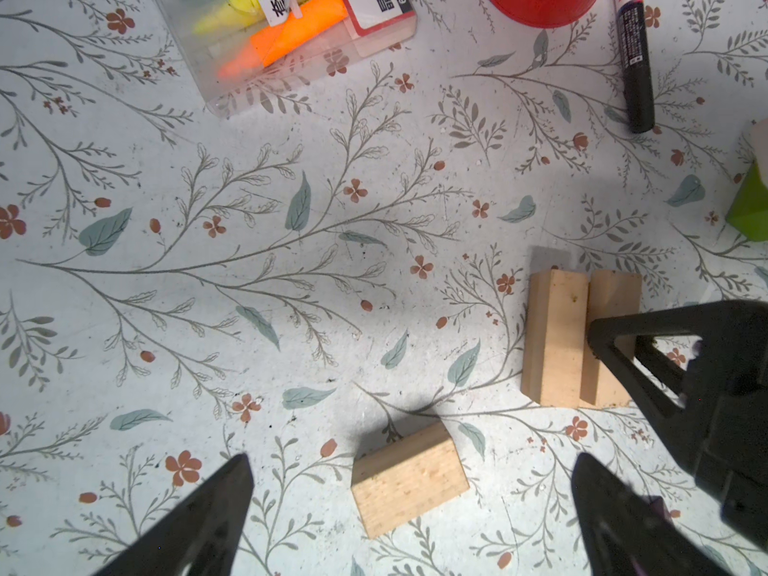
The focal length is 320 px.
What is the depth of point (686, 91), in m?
0.244
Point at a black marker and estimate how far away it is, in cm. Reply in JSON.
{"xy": [633, 34], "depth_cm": 22.5}
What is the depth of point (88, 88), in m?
0.192
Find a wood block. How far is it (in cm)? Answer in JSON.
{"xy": [409, 476], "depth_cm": 17.9}
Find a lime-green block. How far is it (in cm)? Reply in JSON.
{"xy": [764, 219], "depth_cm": 22.3}
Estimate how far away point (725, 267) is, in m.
0.241
